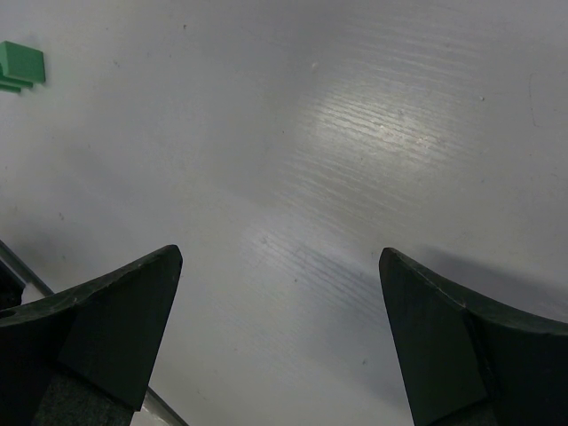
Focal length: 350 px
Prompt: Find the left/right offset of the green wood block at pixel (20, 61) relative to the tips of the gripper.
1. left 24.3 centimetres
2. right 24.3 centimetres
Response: 1.

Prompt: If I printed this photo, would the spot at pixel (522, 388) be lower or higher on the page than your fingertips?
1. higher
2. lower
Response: 2.

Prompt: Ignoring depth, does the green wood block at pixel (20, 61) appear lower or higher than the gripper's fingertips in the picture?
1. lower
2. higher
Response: 2.

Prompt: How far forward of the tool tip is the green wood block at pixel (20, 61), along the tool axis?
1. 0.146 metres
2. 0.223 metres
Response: 2.

